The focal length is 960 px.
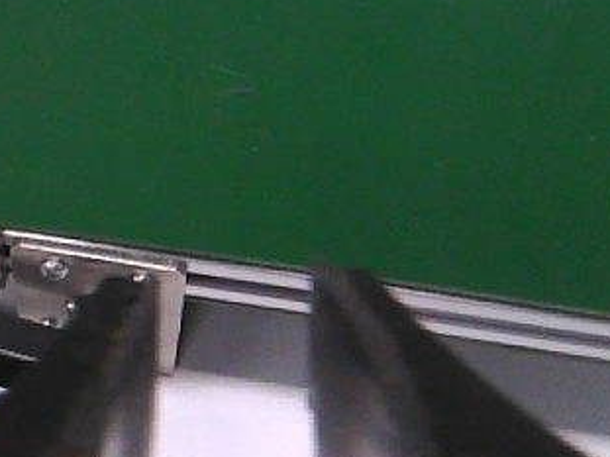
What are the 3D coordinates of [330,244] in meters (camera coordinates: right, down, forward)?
(0.007, 0.004, 0.271)

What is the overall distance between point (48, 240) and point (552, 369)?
0.18 meters

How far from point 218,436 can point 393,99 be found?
119mm

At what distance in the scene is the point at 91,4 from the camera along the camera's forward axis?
0.31 m

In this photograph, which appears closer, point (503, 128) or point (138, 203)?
point (138, 203)

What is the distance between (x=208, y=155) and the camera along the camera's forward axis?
0.28 metres

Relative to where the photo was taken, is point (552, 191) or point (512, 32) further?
point (512, 32)

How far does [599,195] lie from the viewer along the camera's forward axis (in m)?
0.29

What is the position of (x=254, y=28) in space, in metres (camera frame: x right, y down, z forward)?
(-0.016, -0.065, 0.310)

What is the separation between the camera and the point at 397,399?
0.09 m

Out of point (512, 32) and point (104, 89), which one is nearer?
point (104, 89)

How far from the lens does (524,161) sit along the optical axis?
0.967ft

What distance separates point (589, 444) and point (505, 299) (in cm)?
8.5

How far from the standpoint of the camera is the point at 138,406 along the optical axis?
0.11 m

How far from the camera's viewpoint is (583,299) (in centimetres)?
27.2

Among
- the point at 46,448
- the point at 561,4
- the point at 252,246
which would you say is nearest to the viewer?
the point at 46,448

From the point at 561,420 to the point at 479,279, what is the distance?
0.279 ft

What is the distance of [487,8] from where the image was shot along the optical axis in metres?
0.33

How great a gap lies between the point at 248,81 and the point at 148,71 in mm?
32

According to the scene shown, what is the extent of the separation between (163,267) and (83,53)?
0.258 ft

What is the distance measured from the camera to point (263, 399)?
0.32 m

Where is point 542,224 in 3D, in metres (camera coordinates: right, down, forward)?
(0.067, -0.002, 0.283)

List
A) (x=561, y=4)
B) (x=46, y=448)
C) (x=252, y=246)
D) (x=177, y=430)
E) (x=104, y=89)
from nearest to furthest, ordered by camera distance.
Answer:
(x=46, y=448), (x=252, y=246), (x=104, y=89), (x=177, y=430), (x=561, y=4)
